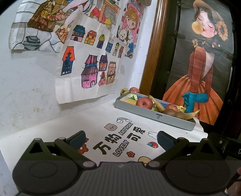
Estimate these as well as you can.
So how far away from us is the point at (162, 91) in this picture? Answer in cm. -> 91.7 cm, roughly.
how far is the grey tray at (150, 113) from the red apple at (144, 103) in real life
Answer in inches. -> They're about 1.9 in apart.
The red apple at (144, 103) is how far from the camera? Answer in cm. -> 43.5 cm from the camera.
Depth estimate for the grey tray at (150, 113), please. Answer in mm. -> The camera is 422 mm from the grey tray at (150, 113).
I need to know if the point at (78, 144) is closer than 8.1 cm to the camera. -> no
